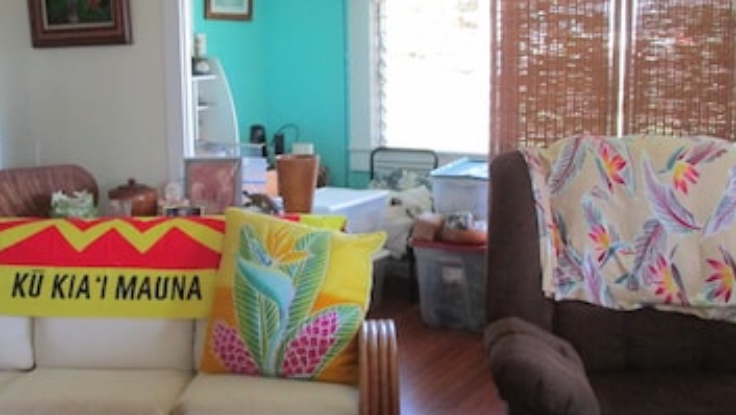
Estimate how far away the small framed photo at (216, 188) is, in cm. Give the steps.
Edge pixels: (183, 185), (242, 185)
True span: about 23.1 cm
Apparent span = 242 - 183 = 59 px
Focal length: about 910 px
Distance from the camera = focal length * true span / apparent span = 910 * 23.1 / 59 = 356.3 cm
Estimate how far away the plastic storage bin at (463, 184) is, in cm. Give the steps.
Edge pixels: (477, 156), (477, 220)
True span: about 31.5 cm
Apparent span = 220 - 156 = 64 px
Distance from the camera = focal length * true span / apparent span = 910 * 31.5 / 64 = 447.9 cm
